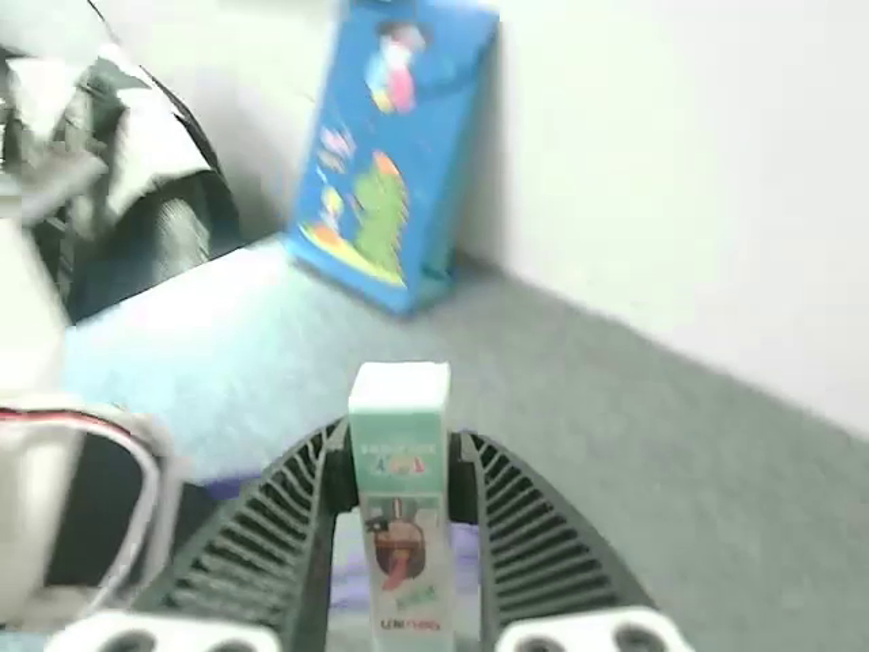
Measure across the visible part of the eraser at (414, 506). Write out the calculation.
True span ~ 1.7 cm
Opposite edges: (360, 508), (446, 506)
Apparent span = sqrt((446 - 360)**2 + (508 - 506)**2) = 86 px
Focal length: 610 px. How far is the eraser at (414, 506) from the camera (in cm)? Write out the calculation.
Depth = focal length * true span / apparent span = 610 * 1.7 / 86 = 12.1 cm
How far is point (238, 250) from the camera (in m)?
0.843
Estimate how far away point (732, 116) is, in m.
0.416
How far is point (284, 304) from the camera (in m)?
0.599
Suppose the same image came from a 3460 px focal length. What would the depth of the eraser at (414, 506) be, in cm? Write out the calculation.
Depth = focal length * true span / apparent span = 3460 * 1.7 / 86 = 68.4 cm
